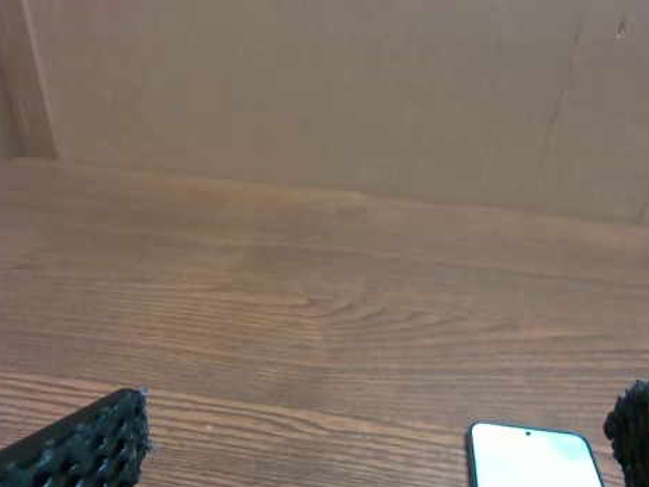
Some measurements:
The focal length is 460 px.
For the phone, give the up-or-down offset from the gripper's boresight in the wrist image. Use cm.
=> 15.7 down
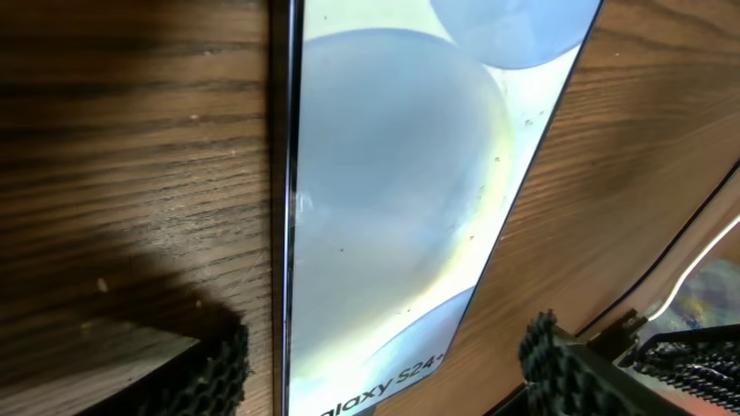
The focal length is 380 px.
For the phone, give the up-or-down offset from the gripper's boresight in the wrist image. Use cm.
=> 6.2 up
